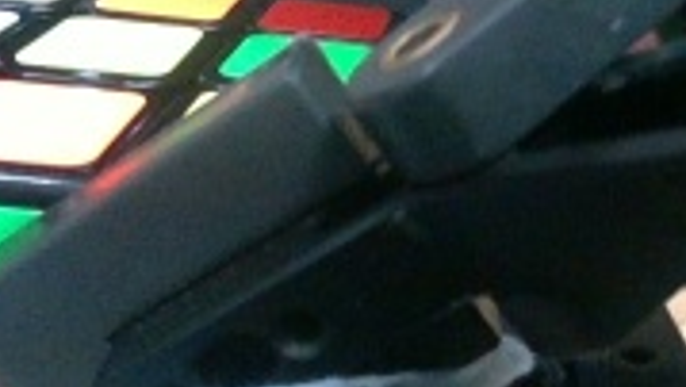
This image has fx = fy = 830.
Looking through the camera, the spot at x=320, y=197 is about 4.3 cm away.
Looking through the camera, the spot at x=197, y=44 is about 7.8 cm away.
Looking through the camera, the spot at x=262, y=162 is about 4.3 cm away.
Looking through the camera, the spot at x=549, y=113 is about 3.6 cm away.
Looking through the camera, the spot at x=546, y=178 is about 3.4 cm away.
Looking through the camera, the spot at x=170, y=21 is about 8.9 cm away.
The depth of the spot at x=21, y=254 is 5.0 cm.
